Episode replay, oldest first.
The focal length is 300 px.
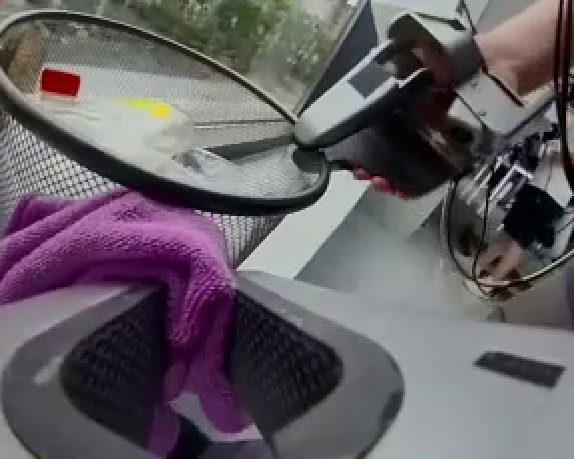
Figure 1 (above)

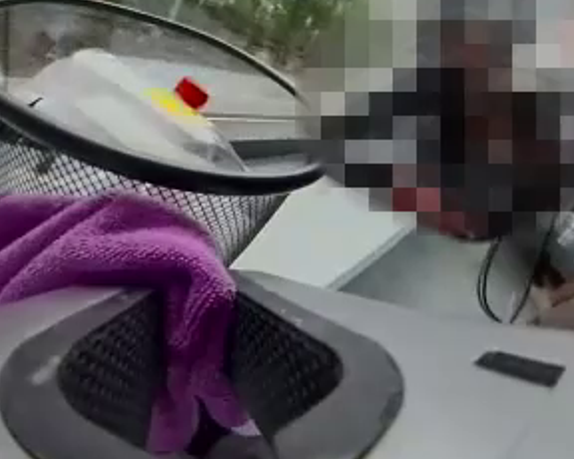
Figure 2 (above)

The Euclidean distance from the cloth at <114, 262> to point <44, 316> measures 2.6 cm.
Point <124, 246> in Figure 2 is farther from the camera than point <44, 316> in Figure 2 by 2.2 cm.
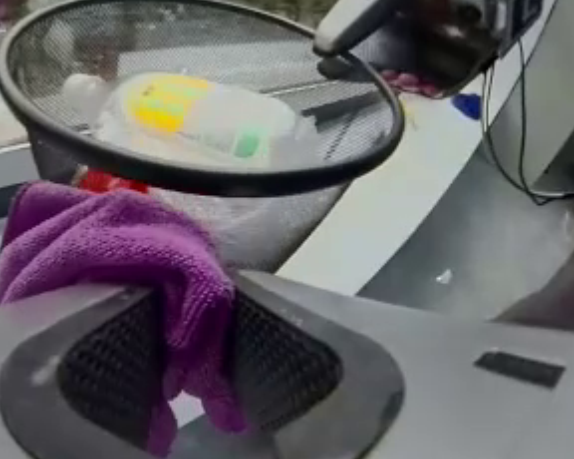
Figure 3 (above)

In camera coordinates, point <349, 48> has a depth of 19.8 cm.
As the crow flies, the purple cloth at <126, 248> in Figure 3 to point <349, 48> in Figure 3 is 20.1 cm.
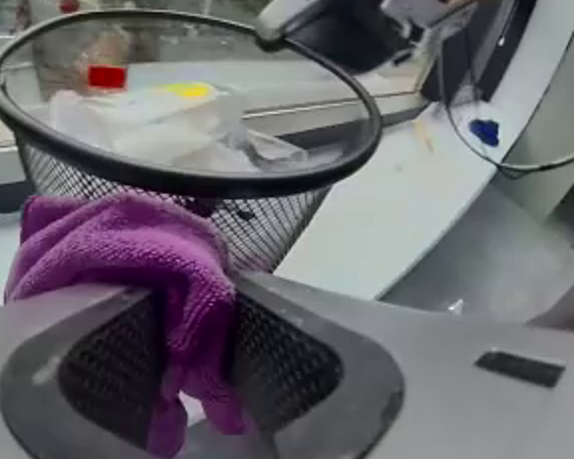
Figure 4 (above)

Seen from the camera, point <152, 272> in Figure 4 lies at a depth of 9.4 cm.
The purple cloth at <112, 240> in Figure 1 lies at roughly 8.2 cm from the camera.
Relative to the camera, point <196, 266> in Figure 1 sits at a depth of 9.1 cm.
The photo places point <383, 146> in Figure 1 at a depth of 23.4 cm.
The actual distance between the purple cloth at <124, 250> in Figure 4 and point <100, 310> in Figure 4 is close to 2.1 cm.
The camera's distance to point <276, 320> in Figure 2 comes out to 8.6 cm.
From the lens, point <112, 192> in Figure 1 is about 9.2 cm away.
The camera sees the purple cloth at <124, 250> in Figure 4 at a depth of 8.9 cm.
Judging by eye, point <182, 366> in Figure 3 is 11.1 cm from the camera.
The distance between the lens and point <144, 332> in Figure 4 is 9.5 cm.
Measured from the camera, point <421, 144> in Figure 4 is 83.8 cm away.
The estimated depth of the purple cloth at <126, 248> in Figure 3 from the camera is 8.7 cm.
